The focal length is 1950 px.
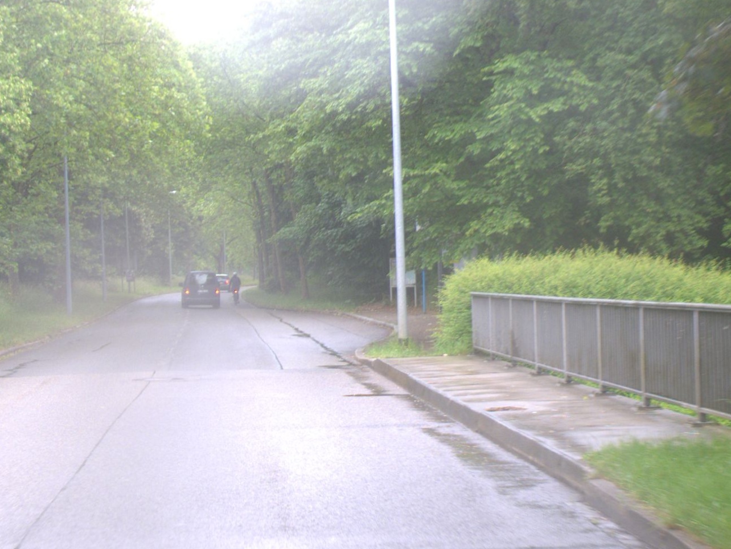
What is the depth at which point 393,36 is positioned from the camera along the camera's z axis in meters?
37.5

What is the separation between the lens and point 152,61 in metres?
52.4

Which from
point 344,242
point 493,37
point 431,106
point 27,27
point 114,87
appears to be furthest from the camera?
point 344,242

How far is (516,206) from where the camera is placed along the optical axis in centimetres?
3667

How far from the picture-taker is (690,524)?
10577 millimetres

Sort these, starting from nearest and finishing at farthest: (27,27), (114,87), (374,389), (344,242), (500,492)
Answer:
(500,492)
(374,389)
(27,27)
(114,87)
(344,242)

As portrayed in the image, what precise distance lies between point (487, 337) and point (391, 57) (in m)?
8.04

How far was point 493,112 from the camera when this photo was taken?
126 feet

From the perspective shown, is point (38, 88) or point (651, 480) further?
point (38, 88)

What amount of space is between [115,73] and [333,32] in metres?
9.29

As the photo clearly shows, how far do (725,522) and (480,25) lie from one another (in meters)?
28.5

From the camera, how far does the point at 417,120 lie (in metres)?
39.9

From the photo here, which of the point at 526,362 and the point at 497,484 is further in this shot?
the point at 526,362

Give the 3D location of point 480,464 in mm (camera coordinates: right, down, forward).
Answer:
(911, 1493, 15389)

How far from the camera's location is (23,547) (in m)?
11.0

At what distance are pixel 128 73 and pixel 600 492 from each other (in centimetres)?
3941

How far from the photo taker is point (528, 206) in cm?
3664

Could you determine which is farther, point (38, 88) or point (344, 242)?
point (344, 242)

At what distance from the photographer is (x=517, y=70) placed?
40.3 meters

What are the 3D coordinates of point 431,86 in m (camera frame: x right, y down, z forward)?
(1.28, -3.64, 38.21)

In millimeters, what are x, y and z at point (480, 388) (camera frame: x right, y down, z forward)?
(1313, 1290, 22295)

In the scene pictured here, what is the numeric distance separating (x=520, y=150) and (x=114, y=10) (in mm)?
20097

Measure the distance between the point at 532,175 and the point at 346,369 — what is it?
7.42 m
